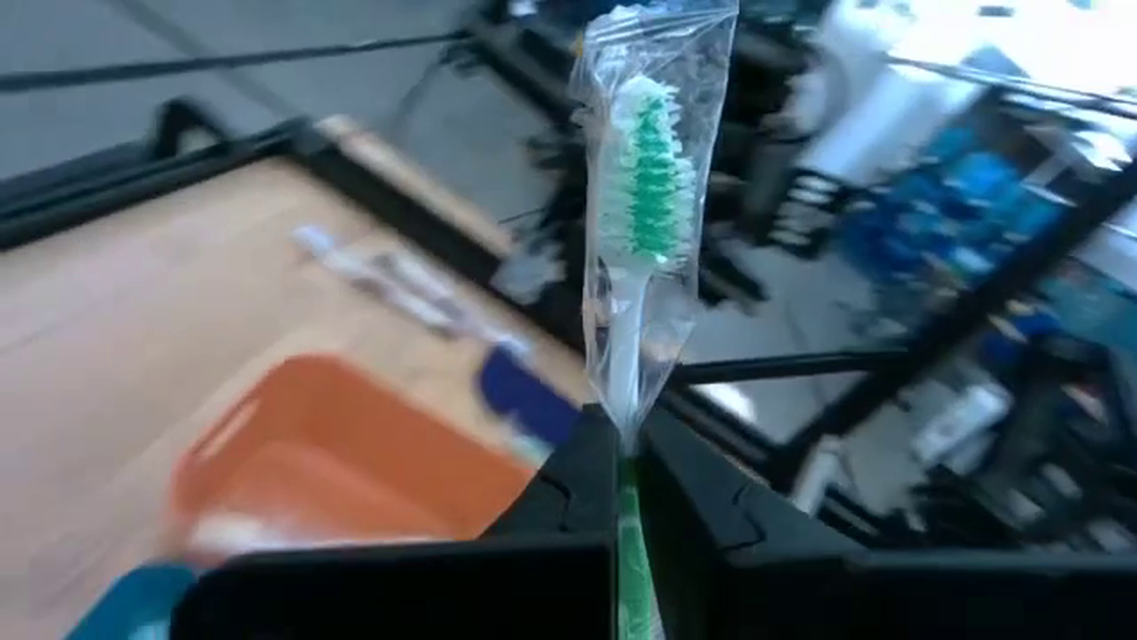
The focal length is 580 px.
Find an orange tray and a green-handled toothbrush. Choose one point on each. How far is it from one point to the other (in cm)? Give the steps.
Orange tray: pixel (325, 463), depth: about 39.0 cm
Green-handled toothbrush: pixel (645, 176), depth: about 11.1 cm
Offset across the image: about 21.9 cm
Depth offset = 39.0 - 11.1 = 27.9 cm
Straight-line distance = sqrt(offset across the image^2 + depth offset^2) = sqrt(21.9^2 + 27.9^2) = 35.5 cm
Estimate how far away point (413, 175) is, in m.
0.77
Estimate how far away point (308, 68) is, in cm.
262.0
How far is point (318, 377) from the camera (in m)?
0.36
